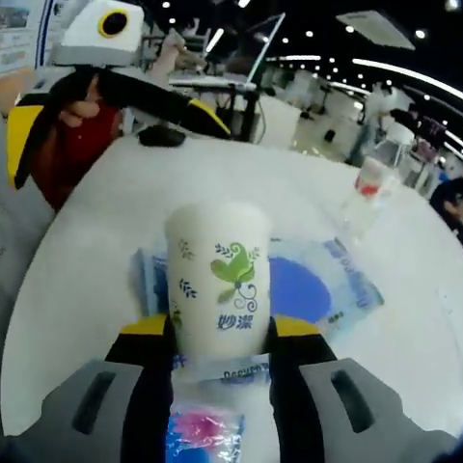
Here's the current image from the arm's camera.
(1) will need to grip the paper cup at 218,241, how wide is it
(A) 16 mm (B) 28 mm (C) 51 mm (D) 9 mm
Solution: C
